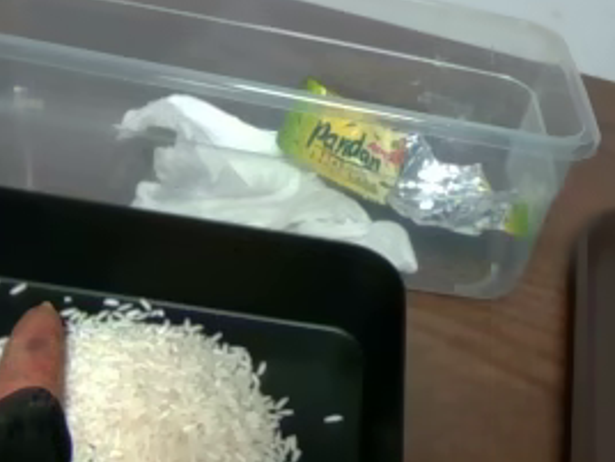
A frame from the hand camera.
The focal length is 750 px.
- What is the distance between the camera and the surface at (450, 145)?
- 0.297m
- Guess how far the surface at (1, 129) is from the lens.
- 0.331m
- Check which of the surface at (76, 451) and the surface at (228, 219) is farther from the camera.
- The surface at (228, 219)
- what's the real distance the surface at (450, 145) to the surface at (1, 129)
- 0.188m
- Please estimate how far the surface at (418, 451) lies from the surface at (384, 240).
- 0.096m
- need distance the surface at (76, 451) to the surface at (228, 219)
- 0.115m
- Quick one: how much further out is the surface at (384, 240) than the surface at (418, 451)?
- 0.052m
